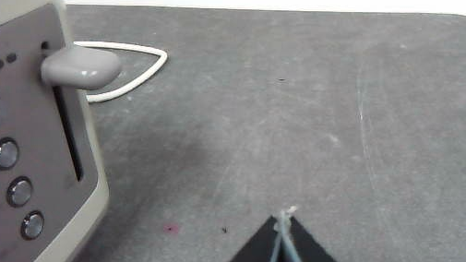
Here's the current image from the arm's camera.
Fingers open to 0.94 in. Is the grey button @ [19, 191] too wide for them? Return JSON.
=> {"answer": false}
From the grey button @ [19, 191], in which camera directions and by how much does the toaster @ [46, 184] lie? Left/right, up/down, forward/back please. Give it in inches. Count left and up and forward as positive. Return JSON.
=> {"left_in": -0.1, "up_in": 0.1, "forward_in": 0.7}
